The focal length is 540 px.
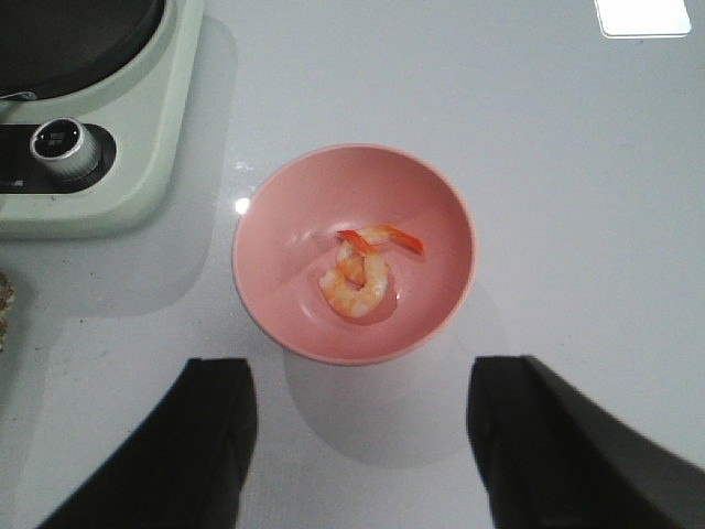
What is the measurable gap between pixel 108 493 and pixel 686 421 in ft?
1.08

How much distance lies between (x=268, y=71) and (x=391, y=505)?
0.33m

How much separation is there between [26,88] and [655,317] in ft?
1.37

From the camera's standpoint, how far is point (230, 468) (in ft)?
0.29

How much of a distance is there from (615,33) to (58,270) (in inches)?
17.85

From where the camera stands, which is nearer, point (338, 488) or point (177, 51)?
point (338, 488)

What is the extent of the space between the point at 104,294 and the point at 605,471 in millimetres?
348

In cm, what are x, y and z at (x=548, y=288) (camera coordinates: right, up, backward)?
(12.6, -2.3, -34.6)

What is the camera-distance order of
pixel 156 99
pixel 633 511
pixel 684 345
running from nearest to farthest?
pixel 633 511, pixel 684 345, pixel 156 99

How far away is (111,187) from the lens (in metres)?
0.33

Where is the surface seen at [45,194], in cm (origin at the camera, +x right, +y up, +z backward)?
(-18.0, 3.4, -32.4)

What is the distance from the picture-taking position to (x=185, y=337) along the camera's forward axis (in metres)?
0.34

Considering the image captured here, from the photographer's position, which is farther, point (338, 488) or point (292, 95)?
point (292, 95)

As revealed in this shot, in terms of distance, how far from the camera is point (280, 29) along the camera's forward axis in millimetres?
458

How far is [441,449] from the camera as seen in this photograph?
309 mm

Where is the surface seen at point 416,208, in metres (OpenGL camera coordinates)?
(0.042, 0.027, -0.337)

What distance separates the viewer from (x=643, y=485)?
0.07 metres

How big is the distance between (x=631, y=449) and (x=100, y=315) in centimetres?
34.3

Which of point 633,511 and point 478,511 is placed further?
point 478,511

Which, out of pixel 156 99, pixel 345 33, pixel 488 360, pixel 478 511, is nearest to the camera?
pixel 488 360

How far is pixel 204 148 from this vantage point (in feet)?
1.34

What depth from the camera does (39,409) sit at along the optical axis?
1.080ft

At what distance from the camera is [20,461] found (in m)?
0.32
